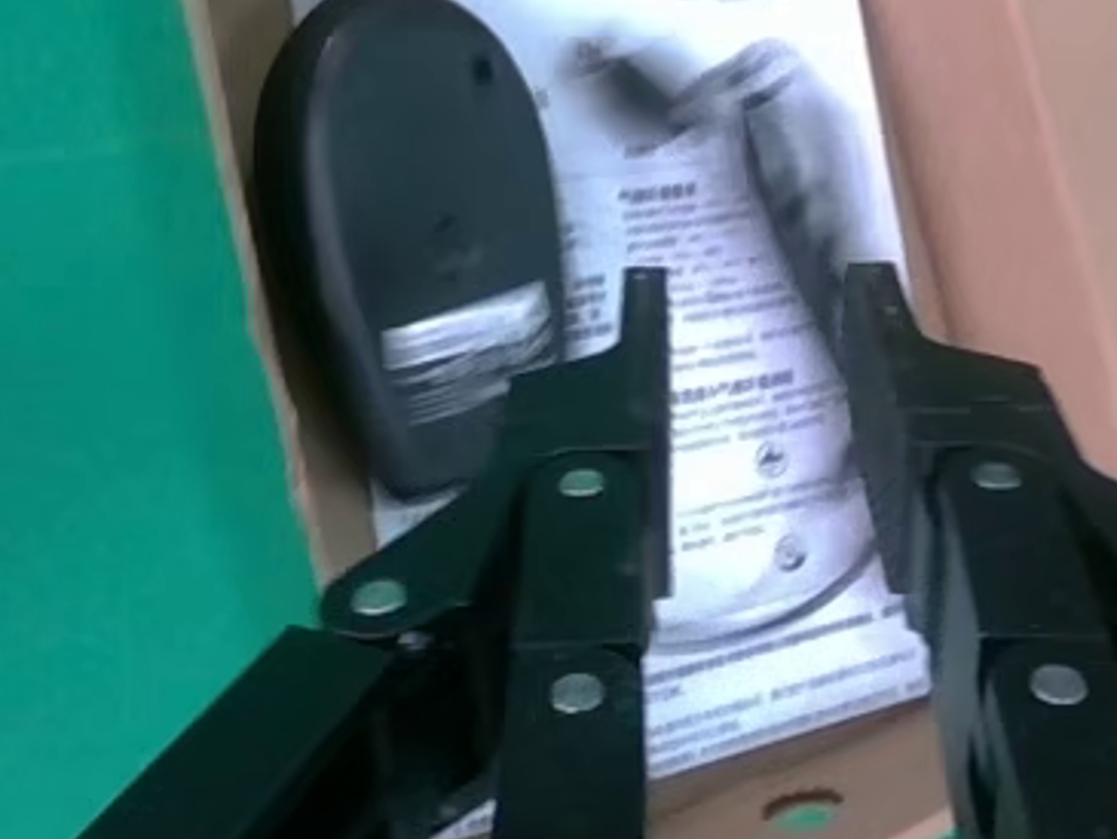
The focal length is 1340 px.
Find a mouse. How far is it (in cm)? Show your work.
Pixel: (411, 215)
Endpoints: (267, 277), (559, 212)
Apparent size = sqrt((559 - 267)**2 + (277 - 212)**2) = 299 px
Actual size ~ 6.0 cm
Distance from the camera = focal length * actual size / apparent size = 1340 * 6.0 / 299 = 26.9 cm
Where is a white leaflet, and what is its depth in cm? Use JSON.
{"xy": [714, 359], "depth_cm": 32.0}
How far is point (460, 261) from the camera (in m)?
0.270
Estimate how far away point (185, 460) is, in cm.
27.5
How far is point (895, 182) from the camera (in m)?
0.344
